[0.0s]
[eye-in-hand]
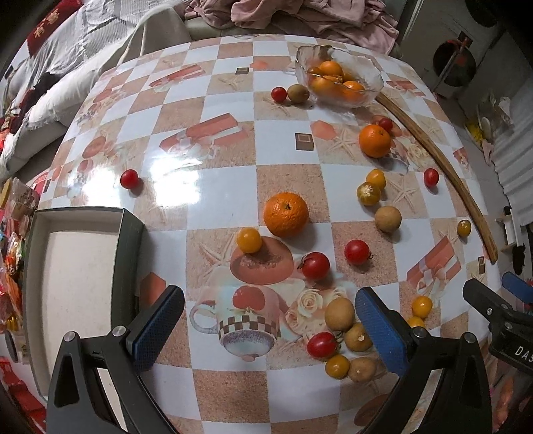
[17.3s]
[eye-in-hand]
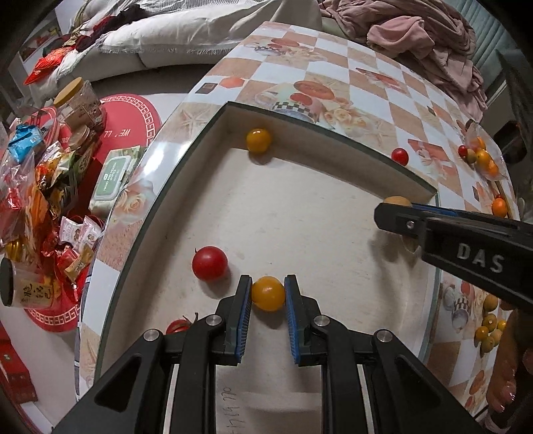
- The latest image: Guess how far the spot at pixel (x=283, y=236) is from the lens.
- The camera is separated from the spot at pixel (x=283, y=236) by 0.148 m.
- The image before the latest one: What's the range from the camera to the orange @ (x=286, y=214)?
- The distance from the camera to the orange @ (x=286, y=214) is 0.152 m.
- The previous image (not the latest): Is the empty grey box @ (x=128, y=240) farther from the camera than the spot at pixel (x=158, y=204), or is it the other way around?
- Measured from the camera, the farther of the empty grey box @ (x=128, y=240) and the spot at pixel (x=158, y=204) is the spot at pixel (x=158, y=204).
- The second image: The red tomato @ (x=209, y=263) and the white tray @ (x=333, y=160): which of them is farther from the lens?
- Of the red tomato @ (x=209, y=263) and the white tray @ (x=333, y=160), the one sitting further away is the white tray.
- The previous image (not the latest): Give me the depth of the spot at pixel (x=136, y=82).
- Measured from the camera, the spot at pixel (x=136, y=82) is 0.253 m away.
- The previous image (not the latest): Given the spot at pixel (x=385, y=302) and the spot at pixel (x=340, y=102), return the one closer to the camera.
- Of the spot at pixel (x=385, y=302) and the spot at pixel (x=340, y=102), the one in front from the camera's view is the spot at pixel (x=385, y=302).
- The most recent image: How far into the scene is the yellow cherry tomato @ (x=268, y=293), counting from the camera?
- The yellow cherry tomato @ (x=268, y=293) has a depth from the camera of 0.109 m.
